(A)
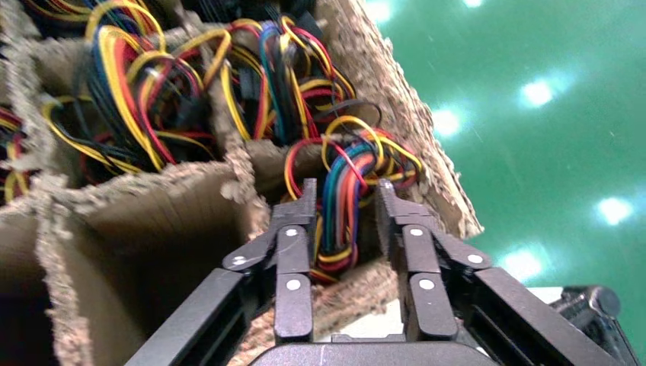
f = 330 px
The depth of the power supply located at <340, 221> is 7 in.
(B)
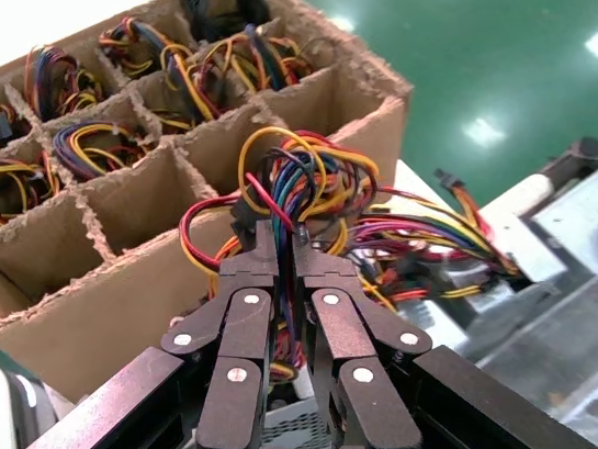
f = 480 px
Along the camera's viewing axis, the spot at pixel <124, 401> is 3 in out.
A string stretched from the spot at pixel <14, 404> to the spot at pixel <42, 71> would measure 34 in.
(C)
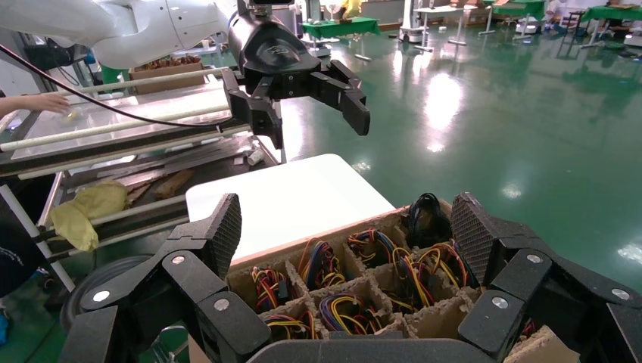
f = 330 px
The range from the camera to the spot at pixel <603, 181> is 88 in.
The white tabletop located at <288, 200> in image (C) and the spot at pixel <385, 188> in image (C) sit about 53 in from each other.
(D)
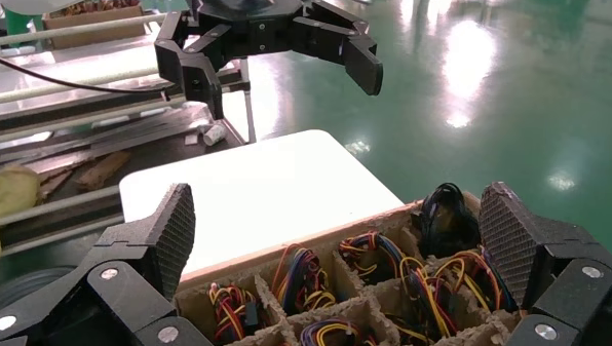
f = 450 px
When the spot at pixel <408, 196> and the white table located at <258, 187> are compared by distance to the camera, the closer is the white table located at <258, 187>.
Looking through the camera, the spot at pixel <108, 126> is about 83 in away.
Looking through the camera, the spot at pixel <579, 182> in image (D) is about 86 in away.
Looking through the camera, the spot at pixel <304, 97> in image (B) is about 19 in away.
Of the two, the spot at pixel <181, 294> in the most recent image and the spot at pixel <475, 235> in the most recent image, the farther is the spot at pixel <475, 235> in the most recent image.
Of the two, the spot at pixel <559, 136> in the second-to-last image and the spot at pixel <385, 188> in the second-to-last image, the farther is the spot at pixel <559, 136> in the second-to-last image.
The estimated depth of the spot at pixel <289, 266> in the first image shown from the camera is 4 in.
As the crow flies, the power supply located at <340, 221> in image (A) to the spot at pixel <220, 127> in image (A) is 3 in.
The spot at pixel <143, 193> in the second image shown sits 17 in from the camera.
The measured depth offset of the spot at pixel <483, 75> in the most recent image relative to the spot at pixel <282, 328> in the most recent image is 111 in.
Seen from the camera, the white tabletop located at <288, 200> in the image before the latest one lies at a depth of 41 in.
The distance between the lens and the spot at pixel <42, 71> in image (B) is 17 in.
